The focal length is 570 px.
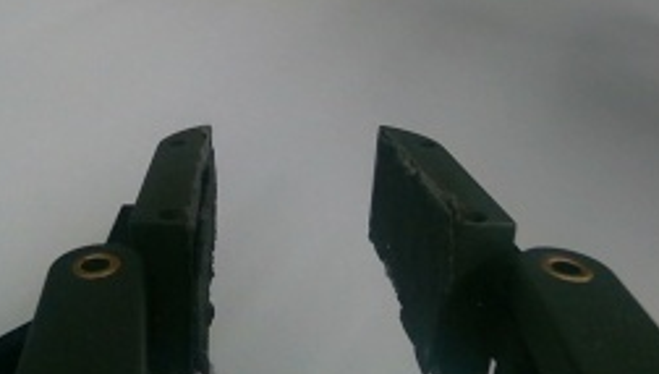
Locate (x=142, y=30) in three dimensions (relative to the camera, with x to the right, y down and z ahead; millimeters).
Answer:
(-89, -74, 255)

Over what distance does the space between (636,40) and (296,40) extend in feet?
0.683

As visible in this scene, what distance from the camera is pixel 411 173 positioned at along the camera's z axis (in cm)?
9.2

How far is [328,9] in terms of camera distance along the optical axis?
0.984 feet

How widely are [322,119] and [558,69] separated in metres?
0.144

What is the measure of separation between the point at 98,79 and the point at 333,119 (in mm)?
105

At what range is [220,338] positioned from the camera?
0.612 feet

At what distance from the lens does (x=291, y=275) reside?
0.678 feet

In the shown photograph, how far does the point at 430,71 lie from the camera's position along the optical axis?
0.952ft

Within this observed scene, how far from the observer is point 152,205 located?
7.8 cm

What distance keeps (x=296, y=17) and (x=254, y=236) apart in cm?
13.3

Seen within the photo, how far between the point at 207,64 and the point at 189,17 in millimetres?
34

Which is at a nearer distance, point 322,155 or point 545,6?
point 322,155

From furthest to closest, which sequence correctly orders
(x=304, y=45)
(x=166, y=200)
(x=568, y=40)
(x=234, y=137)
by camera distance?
(x=568, y=40)
(x=304, y=45)
(x=234, y=137)
(x=166, y=200)

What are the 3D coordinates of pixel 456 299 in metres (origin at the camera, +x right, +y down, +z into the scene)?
(0.017, 0.015, 0.081)

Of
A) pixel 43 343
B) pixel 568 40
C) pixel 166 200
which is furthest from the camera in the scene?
pixel 568 40

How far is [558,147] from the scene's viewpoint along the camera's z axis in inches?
11.11

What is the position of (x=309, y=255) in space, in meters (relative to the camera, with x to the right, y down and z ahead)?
(-0.008, 0.025, 0.213)

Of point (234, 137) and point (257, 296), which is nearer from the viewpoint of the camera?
point (257, 296)

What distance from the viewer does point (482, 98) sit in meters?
0.289

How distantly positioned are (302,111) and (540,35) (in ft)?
0.529

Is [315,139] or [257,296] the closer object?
[257,296]

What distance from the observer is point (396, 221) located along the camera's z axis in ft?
0.321
